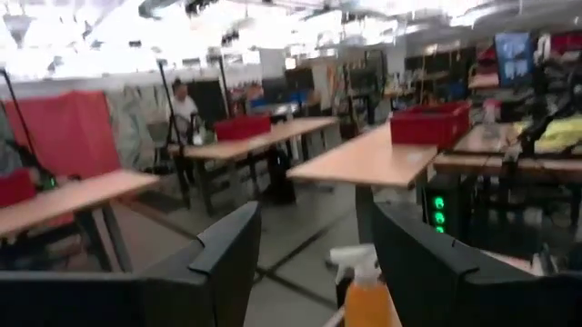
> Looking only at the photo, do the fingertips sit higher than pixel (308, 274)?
yes
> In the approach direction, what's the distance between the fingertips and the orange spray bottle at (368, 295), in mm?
approx. 274 mm
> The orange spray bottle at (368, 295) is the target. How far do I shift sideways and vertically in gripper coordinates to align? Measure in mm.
right: 109 mm, then down: 298 mm
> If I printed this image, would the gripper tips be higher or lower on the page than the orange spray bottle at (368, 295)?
higher
